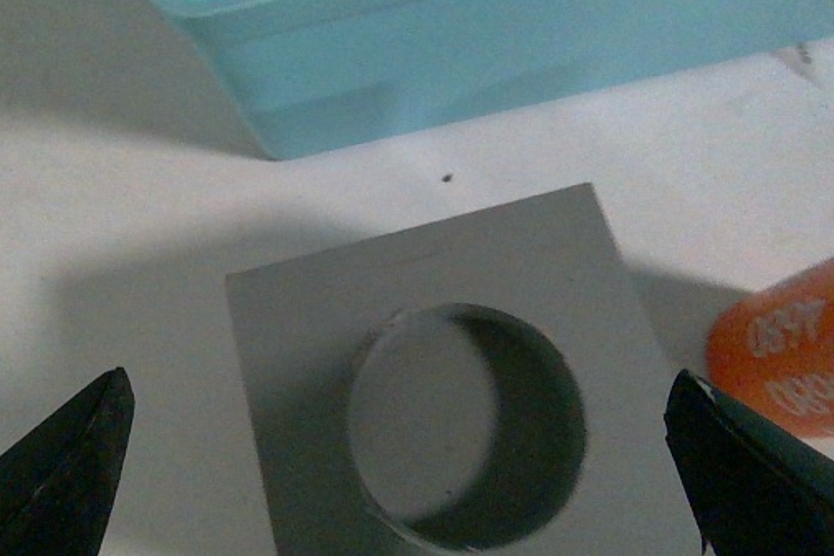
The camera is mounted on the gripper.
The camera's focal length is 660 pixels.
What's the lateral misalignment of the orange cylinder relative to the jaws?
[A] left by 4 inches
[B] right by 4 inches
B
gripper pushed 5 inches where it points... still short of the orange cylinder?
[A] Yes
[B] No
B
